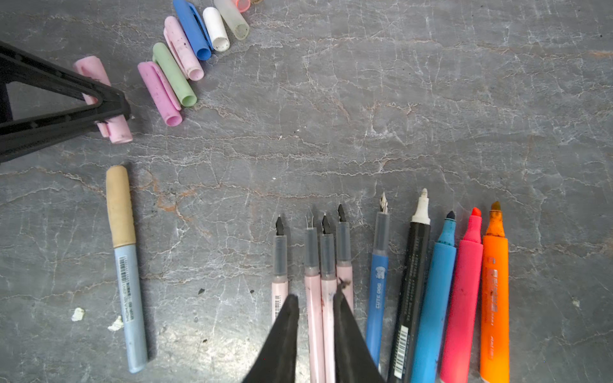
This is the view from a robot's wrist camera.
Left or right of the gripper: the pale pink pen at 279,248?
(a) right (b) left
b

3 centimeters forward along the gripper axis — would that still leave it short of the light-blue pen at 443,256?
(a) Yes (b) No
a

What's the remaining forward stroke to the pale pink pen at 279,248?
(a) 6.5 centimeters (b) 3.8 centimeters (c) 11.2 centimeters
a

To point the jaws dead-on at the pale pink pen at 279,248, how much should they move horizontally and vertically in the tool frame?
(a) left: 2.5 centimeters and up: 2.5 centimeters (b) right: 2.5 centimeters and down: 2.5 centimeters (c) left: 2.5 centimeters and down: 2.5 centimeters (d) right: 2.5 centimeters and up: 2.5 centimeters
c

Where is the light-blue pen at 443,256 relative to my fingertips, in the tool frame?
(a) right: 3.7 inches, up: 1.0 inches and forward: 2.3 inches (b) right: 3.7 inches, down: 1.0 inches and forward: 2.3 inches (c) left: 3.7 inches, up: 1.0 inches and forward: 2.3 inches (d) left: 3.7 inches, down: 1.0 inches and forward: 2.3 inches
b

